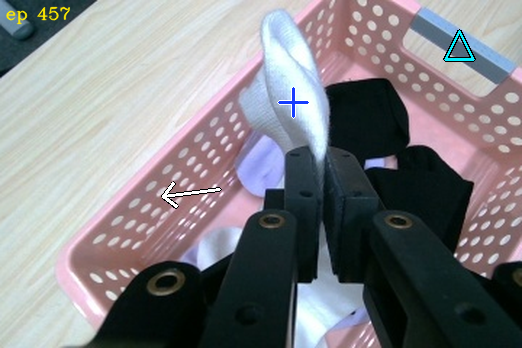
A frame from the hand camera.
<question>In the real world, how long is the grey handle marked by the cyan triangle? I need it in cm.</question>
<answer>7.8</answer>
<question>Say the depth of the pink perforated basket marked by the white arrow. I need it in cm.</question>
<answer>23.0</answer>
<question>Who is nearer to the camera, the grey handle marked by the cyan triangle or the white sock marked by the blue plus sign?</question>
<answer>white sock</answer>
